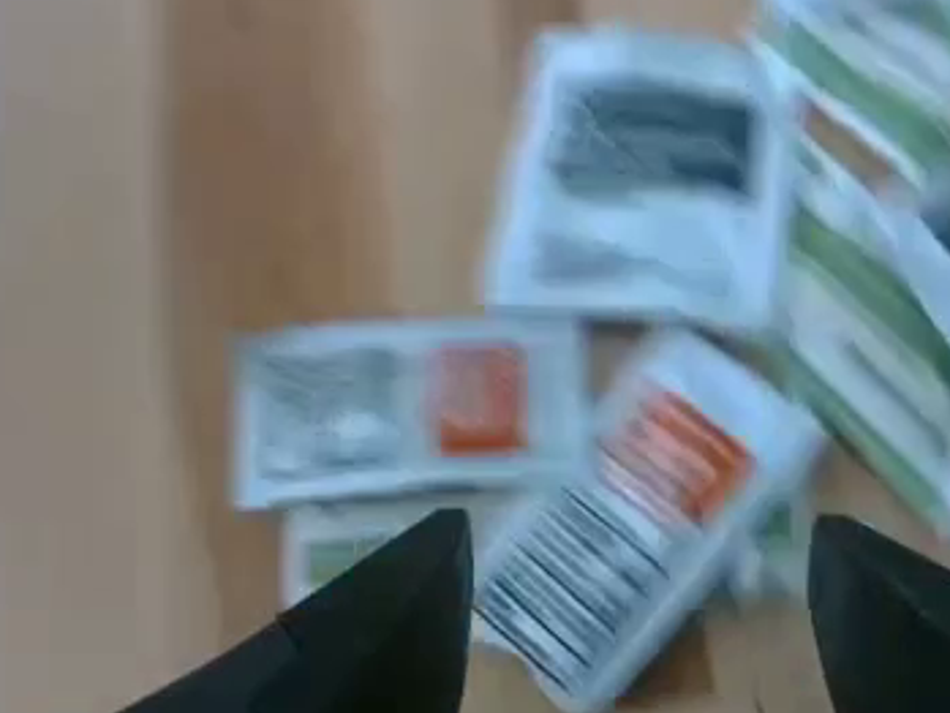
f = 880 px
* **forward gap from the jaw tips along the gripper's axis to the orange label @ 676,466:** 3.6 centimetres
